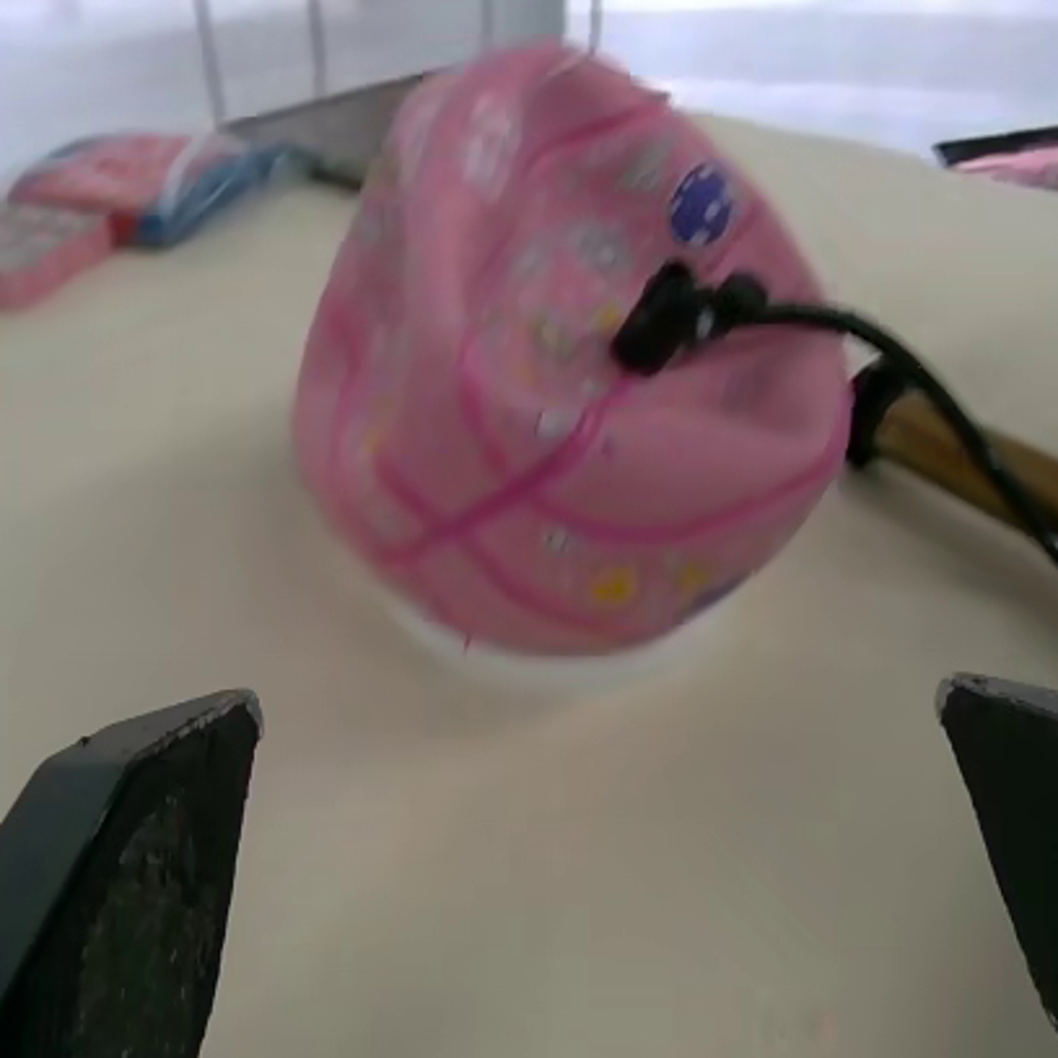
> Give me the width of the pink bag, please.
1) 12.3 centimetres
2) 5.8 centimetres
1
